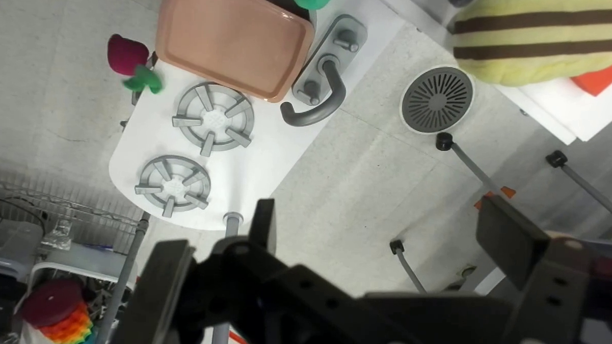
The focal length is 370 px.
The photo places the surface at (438, 222) at a depth of 147 centimetres.
The surface at (416, 187) has a depth from the camera of 136 centimetres.
Looking at the surface at (544, 22) and the surface at (437, 321), what sits nearer the lens is the surface at (437, 321).
The photo places the surface at (95, 68) at a depth of 106 centimetres.
The scene depth at the surface at (100, 212) is 127 centimetres.
